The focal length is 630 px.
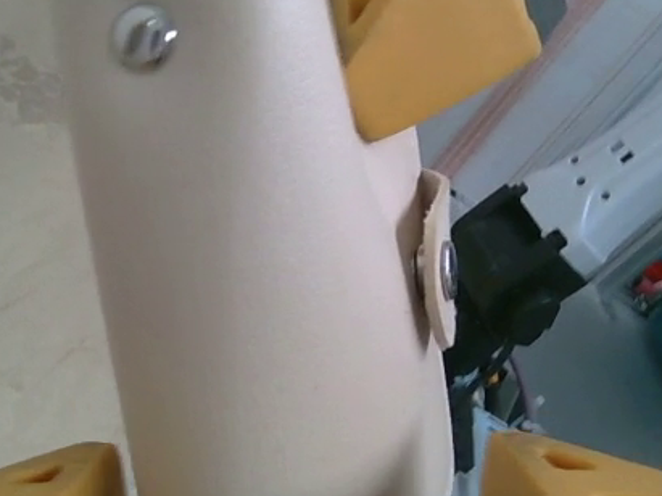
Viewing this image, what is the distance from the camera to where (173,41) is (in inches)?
2.51

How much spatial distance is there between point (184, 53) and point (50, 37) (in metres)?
0.568

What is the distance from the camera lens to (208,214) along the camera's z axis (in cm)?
6.7

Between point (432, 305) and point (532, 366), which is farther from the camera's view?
point (532, 366)

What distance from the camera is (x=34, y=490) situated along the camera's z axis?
0.241 ft

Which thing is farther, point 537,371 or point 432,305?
point 537,371

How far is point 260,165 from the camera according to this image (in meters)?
0.068

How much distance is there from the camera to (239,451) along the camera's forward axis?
0.073 m

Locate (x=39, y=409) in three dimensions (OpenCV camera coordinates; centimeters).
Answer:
(-14.9, 8.3, 31.3)

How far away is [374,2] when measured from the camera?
95 mm

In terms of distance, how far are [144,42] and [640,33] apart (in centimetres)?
71.1

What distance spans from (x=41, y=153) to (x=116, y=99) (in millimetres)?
423

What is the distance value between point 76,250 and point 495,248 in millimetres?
277

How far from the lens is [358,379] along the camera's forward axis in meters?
0.081

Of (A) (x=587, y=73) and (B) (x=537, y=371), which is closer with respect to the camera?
(B) (x=537, y=371)

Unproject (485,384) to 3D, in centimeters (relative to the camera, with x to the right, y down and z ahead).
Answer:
(12.5, 11.0, 52.0)

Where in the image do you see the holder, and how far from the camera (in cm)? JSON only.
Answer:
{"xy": [250, 253], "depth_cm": 7.0}

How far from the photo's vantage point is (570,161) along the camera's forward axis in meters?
0.432
